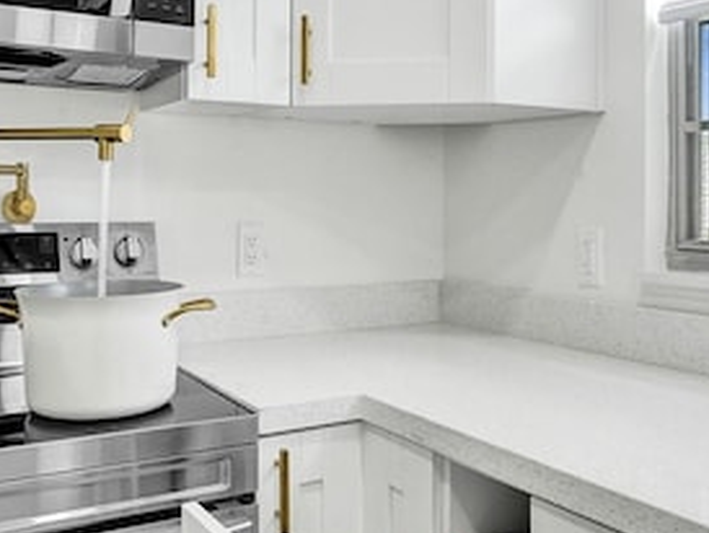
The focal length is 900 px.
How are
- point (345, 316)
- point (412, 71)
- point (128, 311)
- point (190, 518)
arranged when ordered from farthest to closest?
point (345, 316)
point (412, 71)
point (128, 311)
point (190, 518)

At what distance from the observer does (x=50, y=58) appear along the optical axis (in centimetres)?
160

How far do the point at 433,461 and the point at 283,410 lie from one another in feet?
0.84

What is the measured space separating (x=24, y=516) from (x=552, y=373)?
0.94m

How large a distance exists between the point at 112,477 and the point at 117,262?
0.68 meters

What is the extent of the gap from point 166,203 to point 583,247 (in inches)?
36.7

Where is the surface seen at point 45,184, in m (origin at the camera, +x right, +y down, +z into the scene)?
(-0.64, -0.17, 1.88)

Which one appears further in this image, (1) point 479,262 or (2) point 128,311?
(1) point 479,262

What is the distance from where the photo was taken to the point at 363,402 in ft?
5.11

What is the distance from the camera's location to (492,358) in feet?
6.16

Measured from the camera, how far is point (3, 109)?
1835 mm

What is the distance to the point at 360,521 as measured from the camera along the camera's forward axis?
1.58 meters

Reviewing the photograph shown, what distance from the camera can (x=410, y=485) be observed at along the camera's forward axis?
150 cm

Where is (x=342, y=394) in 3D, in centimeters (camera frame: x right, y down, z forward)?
(-2, 22, 156)

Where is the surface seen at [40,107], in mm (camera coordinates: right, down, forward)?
(-650, -333, 1869)

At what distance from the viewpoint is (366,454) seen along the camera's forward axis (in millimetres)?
1578

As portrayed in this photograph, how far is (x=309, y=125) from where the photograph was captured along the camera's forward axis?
2192mm

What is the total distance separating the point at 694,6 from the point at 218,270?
1.18 metres

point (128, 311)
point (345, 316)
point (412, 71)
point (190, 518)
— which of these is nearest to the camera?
point (190, 518)

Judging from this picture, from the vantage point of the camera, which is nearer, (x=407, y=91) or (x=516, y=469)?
(x=516, y=469)

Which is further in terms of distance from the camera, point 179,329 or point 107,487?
point 179,329

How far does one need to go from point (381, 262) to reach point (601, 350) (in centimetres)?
64

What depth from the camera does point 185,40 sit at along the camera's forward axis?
1.63 meters
